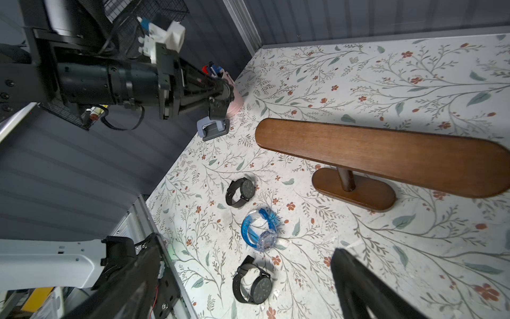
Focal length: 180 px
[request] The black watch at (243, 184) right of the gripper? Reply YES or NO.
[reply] NO.
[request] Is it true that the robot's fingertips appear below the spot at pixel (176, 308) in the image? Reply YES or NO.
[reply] NO.
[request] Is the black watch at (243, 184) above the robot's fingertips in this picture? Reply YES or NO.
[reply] YES.
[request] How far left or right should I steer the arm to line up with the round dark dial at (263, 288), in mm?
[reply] 25 to the right
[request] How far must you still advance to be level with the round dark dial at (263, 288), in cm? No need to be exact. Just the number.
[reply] 11
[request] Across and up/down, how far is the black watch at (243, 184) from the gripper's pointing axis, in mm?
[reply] 11 to the left and 142 down
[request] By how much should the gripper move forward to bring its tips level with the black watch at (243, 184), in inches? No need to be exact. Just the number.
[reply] 11
